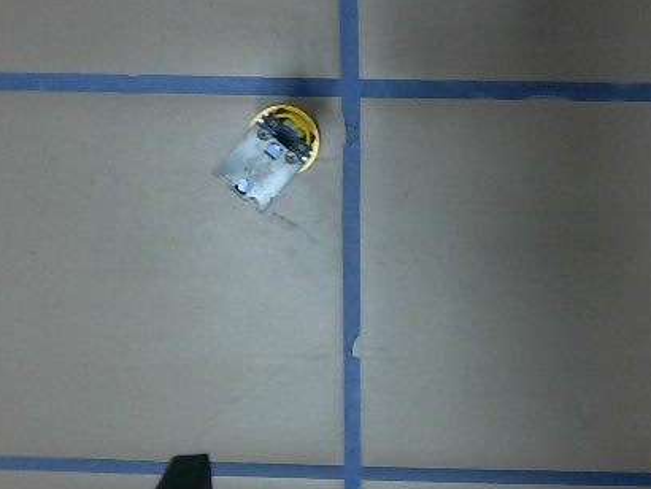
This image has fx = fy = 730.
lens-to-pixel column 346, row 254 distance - 42.5 cm
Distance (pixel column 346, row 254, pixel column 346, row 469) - 14.1 cm
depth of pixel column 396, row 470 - 46.6 cm
